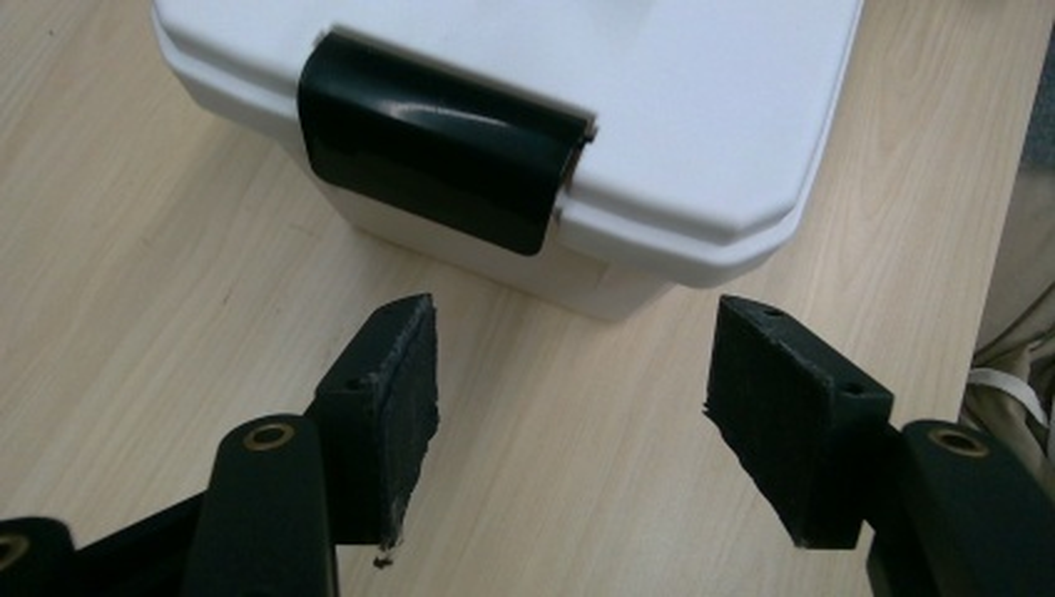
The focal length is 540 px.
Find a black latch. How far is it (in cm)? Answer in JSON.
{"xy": [436, 162], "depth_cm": 13.0}
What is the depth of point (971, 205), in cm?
28.7
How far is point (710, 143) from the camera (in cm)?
12.9
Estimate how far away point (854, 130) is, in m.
0.297
